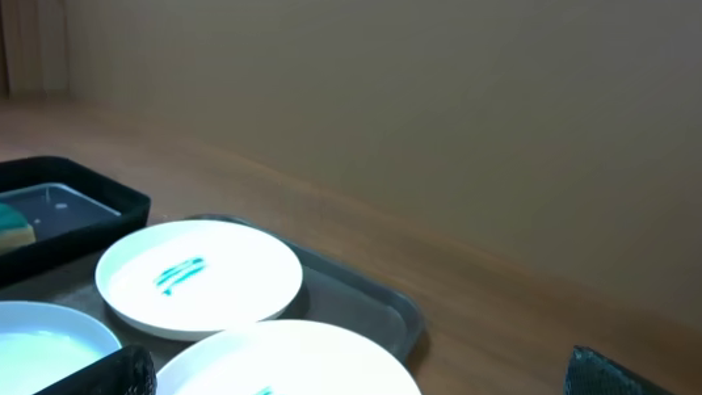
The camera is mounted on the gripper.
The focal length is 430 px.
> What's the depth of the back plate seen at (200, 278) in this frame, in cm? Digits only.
41.8
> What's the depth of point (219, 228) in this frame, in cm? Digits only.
48.4
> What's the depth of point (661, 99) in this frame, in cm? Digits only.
47.9
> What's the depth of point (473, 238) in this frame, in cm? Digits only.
62.5
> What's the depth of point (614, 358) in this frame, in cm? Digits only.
43.7
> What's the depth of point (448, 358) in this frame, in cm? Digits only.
38.8
